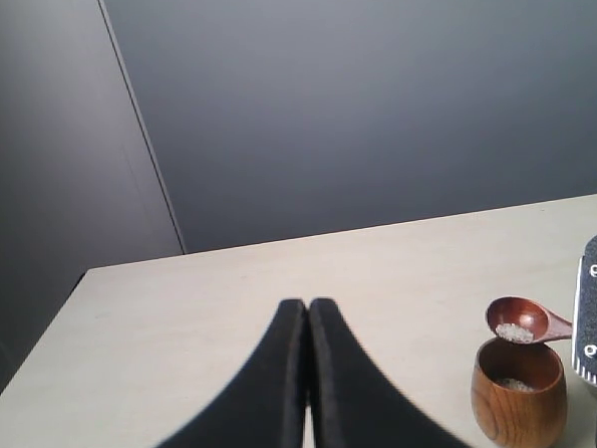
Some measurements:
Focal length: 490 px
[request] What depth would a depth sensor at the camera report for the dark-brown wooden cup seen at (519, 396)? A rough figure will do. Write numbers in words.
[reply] thirty-eight centimetres
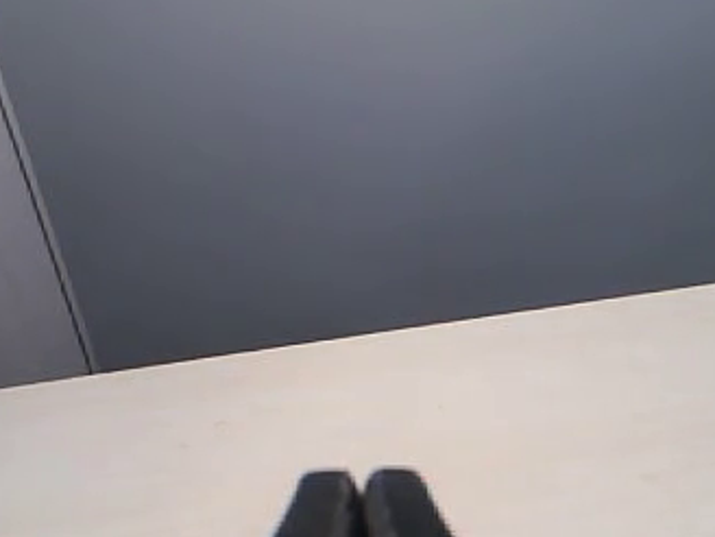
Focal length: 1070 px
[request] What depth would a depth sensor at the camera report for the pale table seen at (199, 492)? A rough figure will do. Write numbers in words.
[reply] sixty-seven centimetres
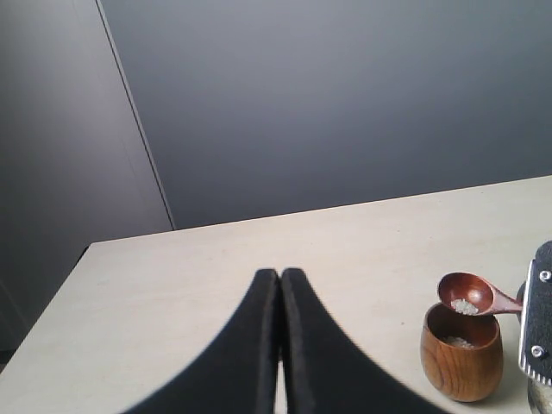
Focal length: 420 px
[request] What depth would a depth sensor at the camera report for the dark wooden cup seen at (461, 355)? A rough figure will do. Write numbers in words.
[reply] thirty-eight centimetres
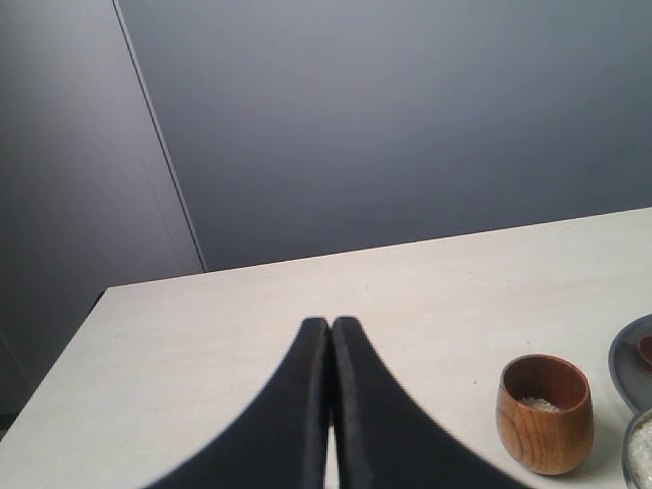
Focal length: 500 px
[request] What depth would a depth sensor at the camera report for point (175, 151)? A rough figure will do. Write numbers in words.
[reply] one hundred four centimetres
